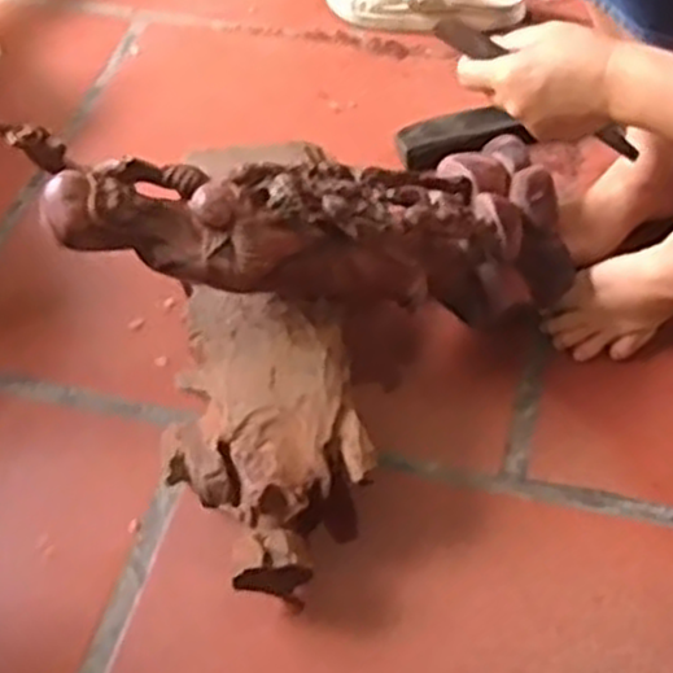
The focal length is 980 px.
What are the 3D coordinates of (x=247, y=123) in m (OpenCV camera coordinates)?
(-0.093, -0.222, 1.023)

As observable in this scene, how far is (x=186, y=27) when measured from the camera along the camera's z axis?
1130 mm

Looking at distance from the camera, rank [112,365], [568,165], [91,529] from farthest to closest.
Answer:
[568,165]
[112,365]
[91,529]

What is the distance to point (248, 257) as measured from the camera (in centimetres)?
67.6

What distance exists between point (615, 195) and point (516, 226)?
0.419ft

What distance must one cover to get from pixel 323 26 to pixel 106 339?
18.29 inches

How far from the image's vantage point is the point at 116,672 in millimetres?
684

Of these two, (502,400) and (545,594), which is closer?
(545,594)

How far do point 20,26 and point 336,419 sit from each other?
27.11 inches

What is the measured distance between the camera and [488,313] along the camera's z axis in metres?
0.790

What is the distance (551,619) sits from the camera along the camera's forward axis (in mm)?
679

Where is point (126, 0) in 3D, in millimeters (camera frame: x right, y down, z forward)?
(-245, -393, 1155)

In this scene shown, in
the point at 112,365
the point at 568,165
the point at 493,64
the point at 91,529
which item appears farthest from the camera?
the point at 568,165

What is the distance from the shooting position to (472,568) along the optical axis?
707mm

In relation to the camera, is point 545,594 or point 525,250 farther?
point 525,250

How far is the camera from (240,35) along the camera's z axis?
111.8cm

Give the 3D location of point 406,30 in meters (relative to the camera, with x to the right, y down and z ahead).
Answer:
(0.078, -0.340, 1.081)

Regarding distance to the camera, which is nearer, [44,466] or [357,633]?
[357,633]

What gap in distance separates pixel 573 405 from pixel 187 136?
493 millimetres

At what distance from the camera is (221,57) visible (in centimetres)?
109.4

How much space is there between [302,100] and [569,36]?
1.458ft

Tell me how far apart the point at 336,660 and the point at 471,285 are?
307mm

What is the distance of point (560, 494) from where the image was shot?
746 millimetres
